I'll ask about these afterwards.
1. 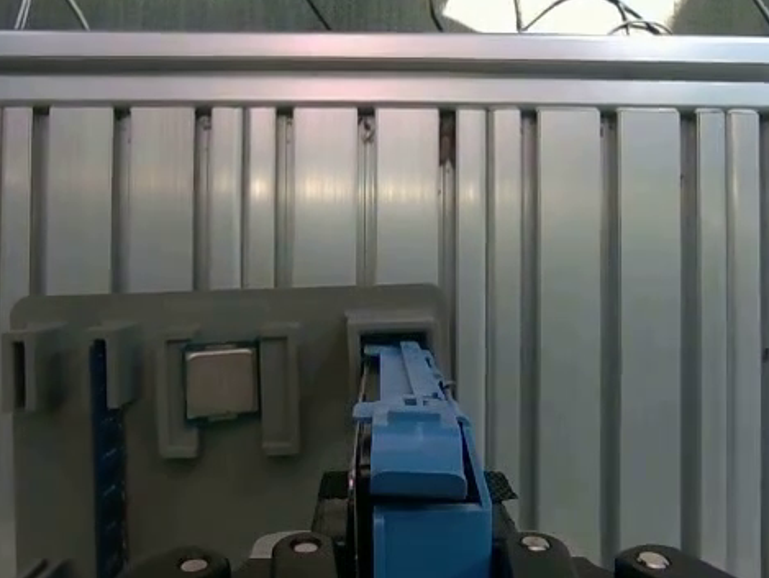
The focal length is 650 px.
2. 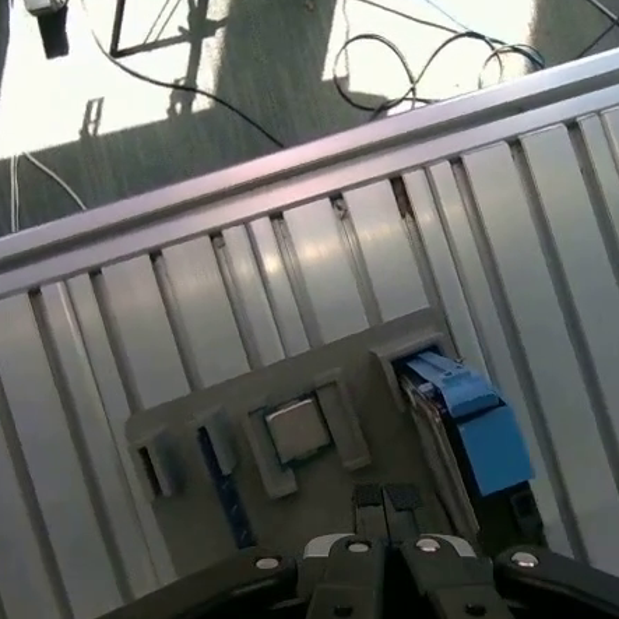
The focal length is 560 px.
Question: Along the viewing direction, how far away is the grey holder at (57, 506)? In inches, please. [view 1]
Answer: 11.9 inches

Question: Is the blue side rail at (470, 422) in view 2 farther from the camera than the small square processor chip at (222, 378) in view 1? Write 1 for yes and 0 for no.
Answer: 0

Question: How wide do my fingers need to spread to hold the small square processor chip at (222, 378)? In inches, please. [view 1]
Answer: 1.2 inches

